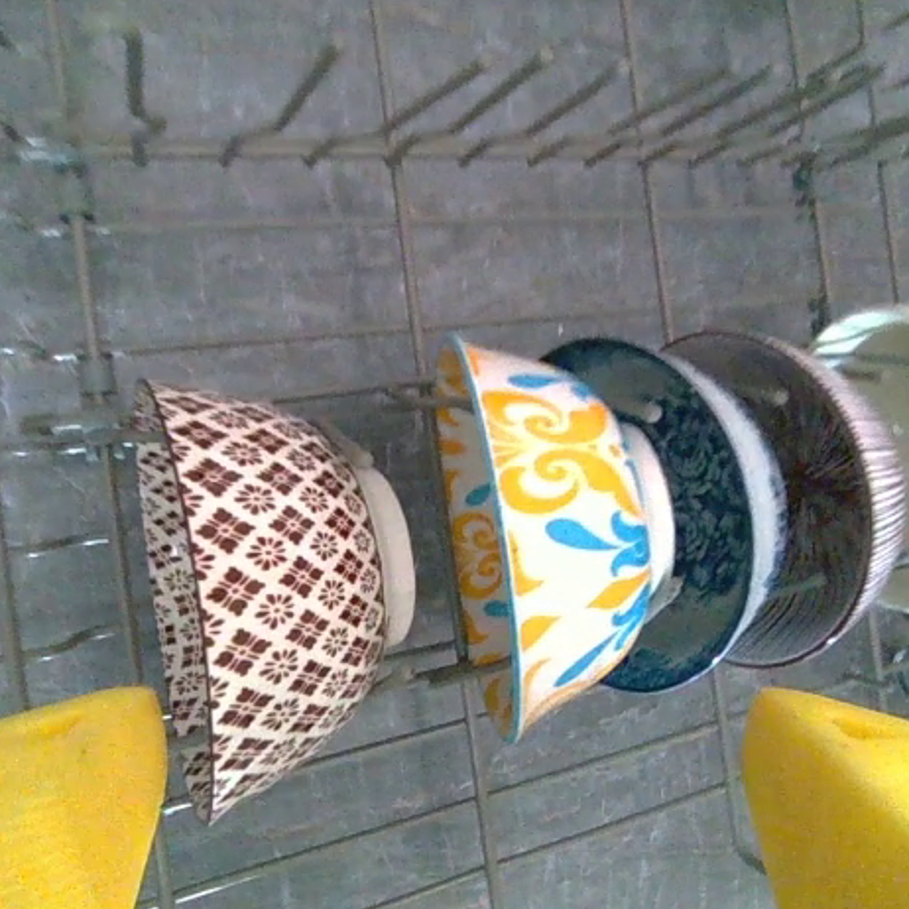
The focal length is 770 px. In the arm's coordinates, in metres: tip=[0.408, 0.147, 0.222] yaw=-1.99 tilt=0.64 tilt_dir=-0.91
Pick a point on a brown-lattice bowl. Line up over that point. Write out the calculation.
Brown-lattice bowl: pixel (260, 591)
Where the gripper would land: (334, 628)
Error right in the image ≈ -0.017 m
Error up in the image ≈ 0.010 m
Image right, in the arm's axes = (cos(yaw), sin(yaw)) = (cos(-1.99), sin(-1.99)) = (-0.407, -0.913)
Image up, in the arm's axes = (-sin(yaw), cos(yaw)) = (0.913, -0.407)
Move = error right · image right + error up · image up = -0.017 · (-0.407, -0.913) + 0.010 · (0.913, -0.407) = (0.016, 0.011) m
Target = tip + move = (0.408, 0.147) + (0.016, 0.011) = (0.424, 0.158) m
Length of the move = √(0.016² + 0.011²) = 0.019 m
Lined up before moving (within 0.02 m)? 0.019 < 0.02, so yes
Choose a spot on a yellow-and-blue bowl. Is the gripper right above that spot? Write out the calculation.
Yellow-and-blue bowl: pixel (545, 532)
Where the gripper would land: (334, 628)
Error right in the image ≈ 0.048 m
Error up in the image ≈ 0.022 m
Image right, in the arm's axes = (cos(yaw), sin(yaw)) = (cos(-1.99), sin(-1.99)) = (-0.407, -0.913)
Image up, in the arm's axes = (-sin(yaw), cos(yaw)) = (0.913, -0.407)
Move = error right · image right + error up · image up = 0.048 · (-0.407, -0.913) + 0.022 · (0.913, -0.407) = (0.001, -0.053) m
Target = tip + move = (0.408, 0.147) + (0.001, -0.053) = (0.409, 0.094) m
Length of the move = √(0.001² + (-0.053)²) = 0.053 m
Lined up (within 0.02 m)? 0.053 ≥ 0.02, so no
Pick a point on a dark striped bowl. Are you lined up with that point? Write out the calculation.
Dark striped bowl: pixel (811, 492)
Where the gripper would land: (334, 628)
Error right in the image ≈ 0.138 m
Error up in the image ≈ 0.032 m
Image right, in the arm's axes = (cos(yaw), sin(yaw)) = (cos(-1.99), sin(-1.99)) = (-0.407, -0.913)
Image up, in the arm's axes = (-sin(yaw), cos(yaw)) = (0.913, -0.407)
Move = error right · image right + error up · image up = 0.138 · (-0.407, -0.913) + 0.032 · (0.913, -0.407) = (-0.027, -0.139) m
Target = tip + move = (0.408, 0.147) + (-0.027, -0.139) = (0.381, 0.008) m
Length of the move = √((-0.027)² + (-0.139)²) = 0.142 m
Lined up (within 0.02 m)? 0.142 ≥ 0.02, so no
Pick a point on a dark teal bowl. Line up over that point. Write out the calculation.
Dark teal bowl: pixel (703, 522)
Where the gripper would land: (334, 628)
Error right in the image ≈ 0.103 m
Error up in the image ≈ 0.024 m
Image right, in the arm's axes = (cos(yaw), sin(yaw)) = (cos(-1.99), sin(-1.99)) = (-0.407, -0.913)
Image up, in the arm's axes = (-sin(yaw), cos(yaw)) = (0.913, -0.407)
Move = error right · image right + error up · image up = 0.103 · (-0.407, -0.913) + 0.024 · (0.913, -0.407) = (-0.020, -0.104) m
Target = tip + move = (0.408, 0.147) + (-0.020, -0.104) = (0.388, 0.043) m
Length of the move = √((-0.020)² + (-0.104)²) = 0.106 m
Lined up before moving (within 0.02 m)? 0.106 ≥ 0.02, so no
